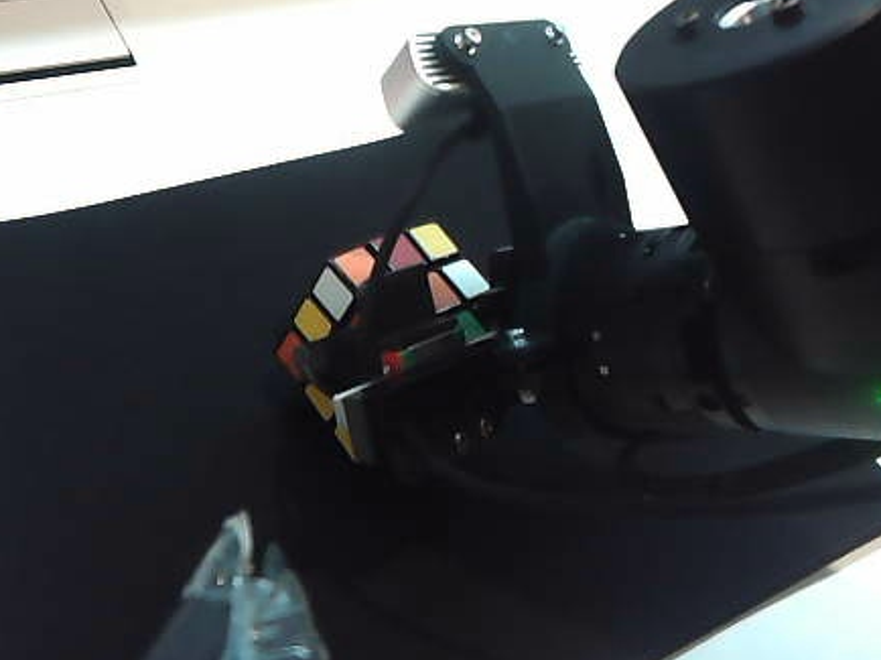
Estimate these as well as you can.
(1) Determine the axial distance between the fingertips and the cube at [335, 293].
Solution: 7.9 in
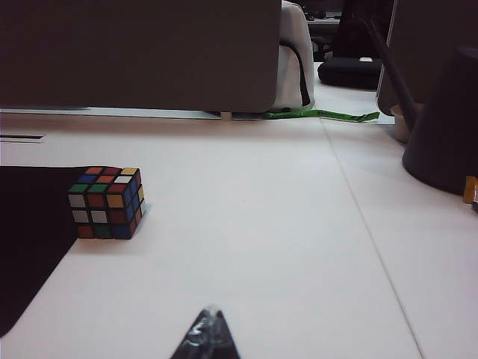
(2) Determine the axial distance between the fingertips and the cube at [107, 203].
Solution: 8.5 in
